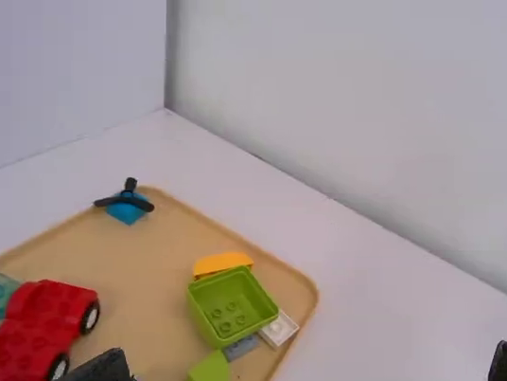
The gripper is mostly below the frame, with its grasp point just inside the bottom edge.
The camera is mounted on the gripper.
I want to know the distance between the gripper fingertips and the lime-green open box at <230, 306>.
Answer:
Around 26.5 cm.
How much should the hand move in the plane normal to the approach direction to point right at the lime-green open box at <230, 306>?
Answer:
7.4 cm left, then 14.4 cm down.
